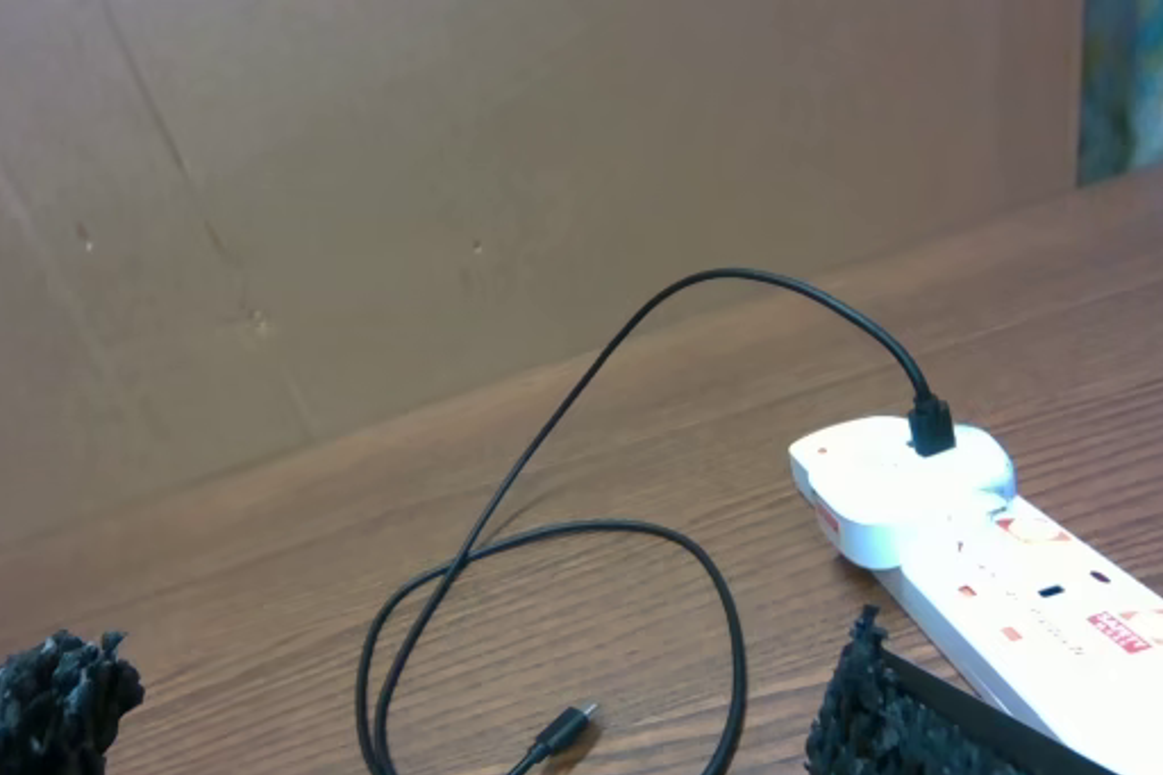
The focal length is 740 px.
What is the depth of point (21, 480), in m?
0.671
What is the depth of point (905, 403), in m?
0.419
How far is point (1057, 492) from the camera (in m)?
0.325
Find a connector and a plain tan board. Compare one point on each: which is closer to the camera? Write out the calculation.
Connector: at (932, 428), depth ≈ 28.8 cm
Plain tan board: at (478, 162), depth ≈ 56.9 cm
Compare the depths: 28.8 < 56.9
Closer to the camera: connector
